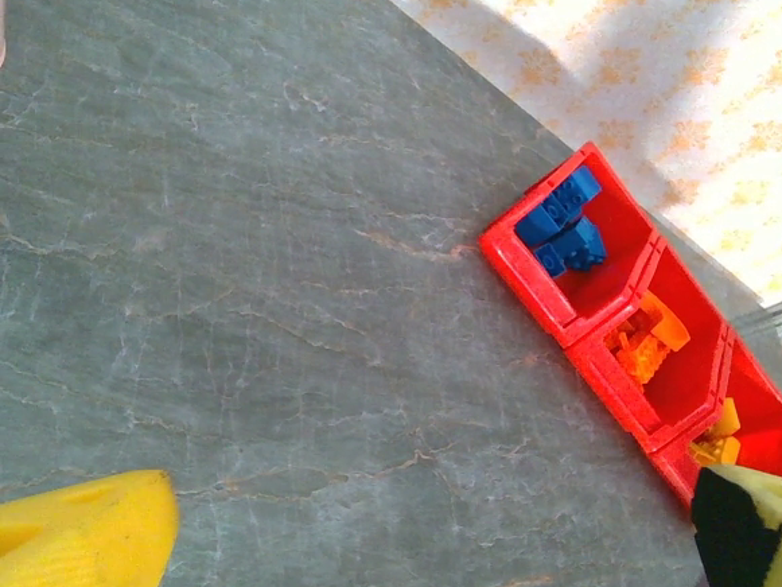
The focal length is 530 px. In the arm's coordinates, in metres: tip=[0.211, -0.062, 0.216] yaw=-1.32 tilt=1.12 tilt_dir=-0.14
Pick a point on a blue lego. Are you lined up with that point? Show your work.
Blue lego: pixel (545, 220)
Spot straight below the gripper: (151, 563)
Gap right in the picture ≈ 0.258 m
Gap up in the picture ≈ 0.293 m
Picture right, in the arm's axes = (cos(yaw), sin(yaw)) = (cos(-1.32), sin(-1.32)) = (0.248, -0.969)
Picture up, in the arm's axes = (-sin(yaw), cos(yaw)) = (0.969, 0.248)
Move = gap right * picture right + gap up * picture up = 0.258 * (0.248, -0.969) + 0.293 * (0.969, 0.248) = (0.348, -0.177) m
Target = tip + move = (0.211, -0.062) + (0.348, -0.177) = (0.559, -0.239) m
Distance to move = sqrt(0.348^2 + (-0.177)^2) = 0.390 m
Lined up (within 0.02 m)? 0.390 >= 0.02, so no
